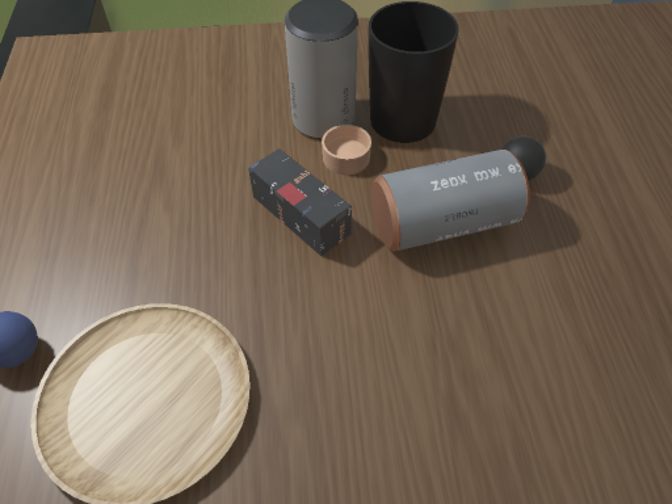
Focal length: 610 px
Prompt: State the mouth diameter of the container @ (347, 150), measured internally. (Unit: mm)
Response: ~43 mm

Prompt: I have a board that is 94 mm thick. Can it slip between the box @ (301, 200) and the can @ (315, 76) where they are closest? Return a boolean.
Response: false

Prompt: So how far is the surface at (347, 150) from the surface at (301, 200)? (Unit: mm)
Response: ~111 mm

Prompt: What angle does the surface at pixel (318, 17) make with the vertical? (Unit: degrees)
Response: ~90 degrees

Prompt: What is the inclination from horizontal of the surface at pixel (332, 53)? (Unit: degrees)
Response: ~90 degrees

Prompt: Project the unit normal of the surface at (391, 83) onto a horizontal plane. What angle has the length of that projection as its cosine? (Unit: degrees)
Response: ~3 degrees

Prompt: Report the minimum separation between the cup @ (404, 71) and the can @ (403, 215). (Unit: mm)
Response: ~73 mm

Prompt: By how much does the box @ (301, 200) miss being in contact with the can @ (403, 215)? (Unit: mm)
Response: ~24 mm

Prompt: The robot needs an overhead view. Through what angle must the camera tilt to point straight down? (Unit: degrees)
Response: ~37 degrees

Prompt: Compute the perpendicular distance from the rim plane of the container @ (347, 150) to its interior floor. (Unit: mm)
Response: ~17 mm

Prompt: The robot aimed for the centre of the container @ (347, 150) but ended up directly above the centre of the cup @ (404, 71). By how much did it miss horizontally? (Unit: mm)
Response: ~82 mm

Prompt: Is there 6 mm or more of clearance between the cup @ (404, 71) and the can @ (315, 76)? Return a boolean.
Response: true

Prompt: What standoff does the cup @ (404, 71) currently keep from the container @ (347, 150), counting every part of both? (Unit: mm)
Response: ~22 mm

